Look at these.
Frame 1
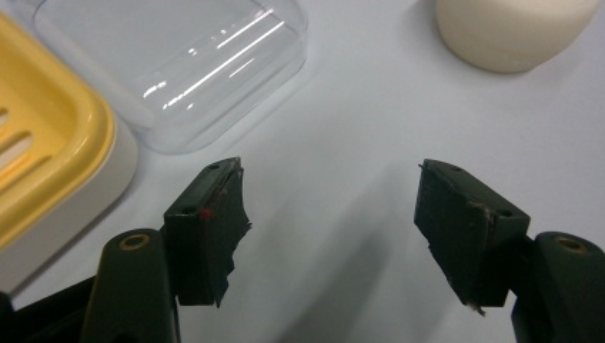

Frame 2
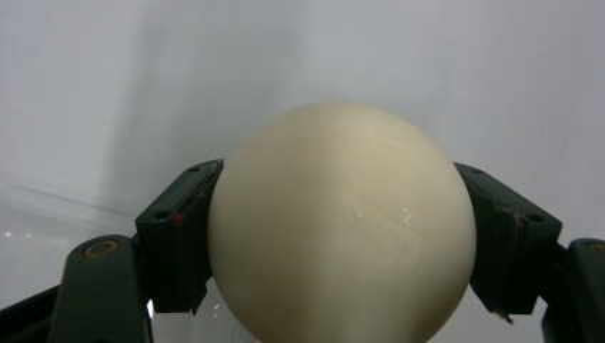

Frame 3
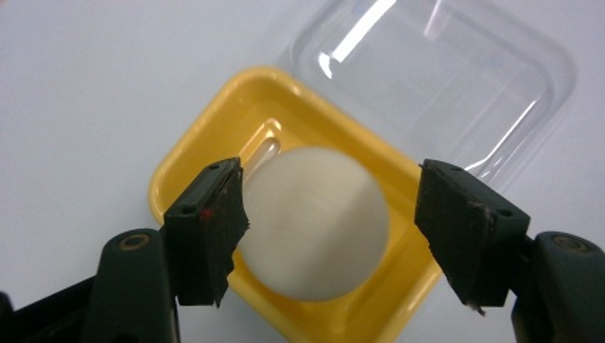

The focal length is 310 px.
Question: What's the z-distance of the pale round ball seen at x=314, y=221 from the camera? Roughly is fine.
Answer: 0.13 metres.

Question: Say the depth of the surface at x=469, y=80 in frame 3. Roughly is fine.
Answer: 0.18 metres.

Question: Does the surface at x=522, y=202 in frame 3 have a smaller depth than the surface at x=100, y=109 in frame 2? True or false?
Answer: False.

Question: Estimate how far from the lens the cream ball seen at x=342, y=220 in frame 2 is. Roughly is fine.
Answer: 0.07 metres.

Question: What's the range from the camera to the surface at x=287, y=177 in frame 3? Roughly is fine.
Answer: 0.13 metres.

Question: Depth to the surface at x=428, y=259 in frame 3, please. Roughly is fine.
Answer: 0.14 metres.

